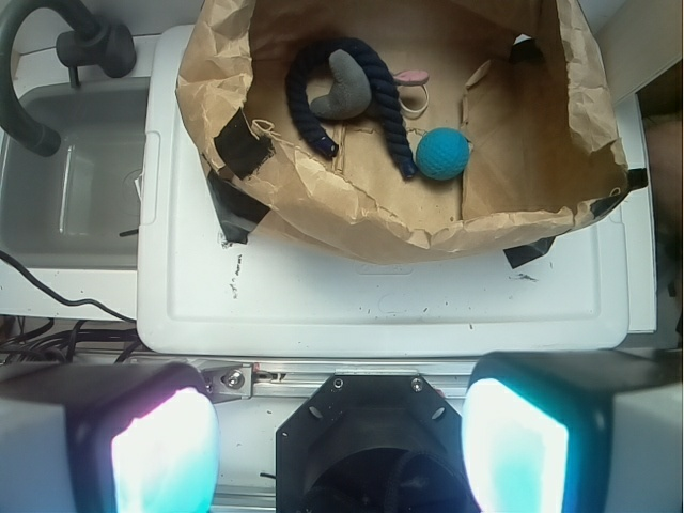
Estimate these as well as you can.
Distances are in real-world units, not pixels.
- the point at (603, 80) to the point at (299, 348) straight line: 27.7 centimetres
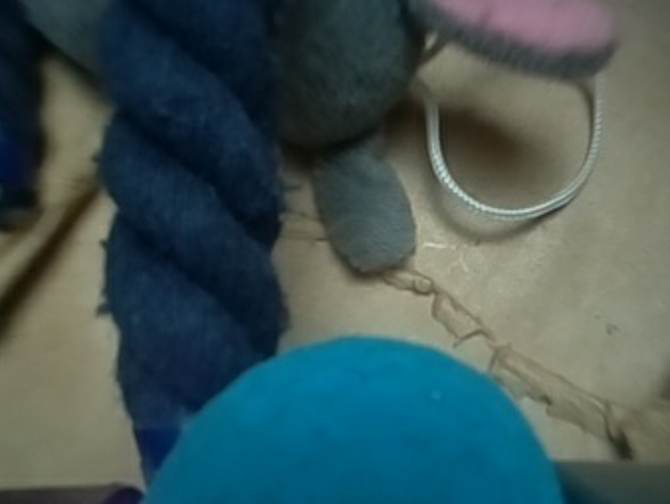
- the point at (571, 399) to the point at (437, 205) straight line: 3.9 centimetres
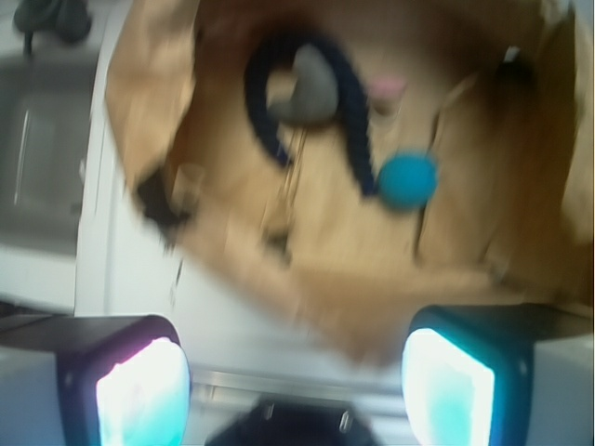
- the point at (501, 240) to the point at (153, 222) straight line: 24.0 centimetres
